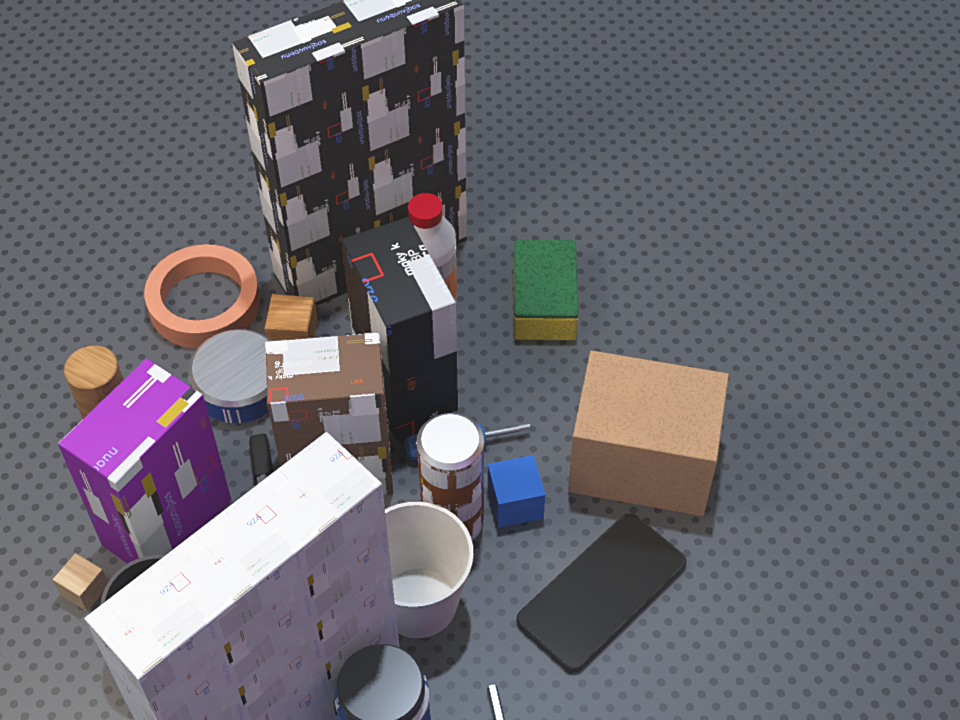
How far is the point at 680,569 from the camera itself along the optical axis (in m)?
1.259

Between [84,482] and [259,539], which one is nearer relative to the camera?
[259,539]

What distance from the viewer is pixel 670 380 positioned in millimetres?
1266

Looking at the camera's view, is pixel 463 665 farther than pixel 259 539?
Yes

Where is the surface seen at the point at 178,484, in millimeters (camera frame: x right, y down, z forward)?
(-242, 100, 1210)

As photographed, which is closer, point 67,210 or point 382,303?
point 382,303

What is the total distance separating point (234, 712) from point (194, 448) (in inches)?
10.08

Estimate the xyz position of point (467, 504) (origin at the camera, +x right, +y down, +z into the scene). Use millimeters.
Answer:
(-10, 117, 1223)

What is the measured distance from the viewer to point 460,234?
1459mm

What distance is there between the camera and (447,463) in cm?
117.1

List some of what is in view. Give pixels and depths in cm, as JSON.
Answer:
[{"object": "box", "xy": [330, 398], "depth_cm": 117.9}, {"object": "cup", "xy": [426, 566], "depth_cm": 126.0}]

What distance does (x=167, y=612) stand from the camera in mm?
913

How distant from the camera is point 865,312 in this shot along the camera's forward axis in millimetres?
1422

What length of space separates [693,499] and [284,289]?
439 millimetres

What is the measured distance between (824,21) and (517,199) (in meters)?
0.427

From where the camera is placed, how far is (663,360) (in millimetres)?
1391

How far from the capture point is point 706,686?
1.207m

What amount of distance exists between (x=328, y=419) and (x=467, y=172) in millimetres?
414
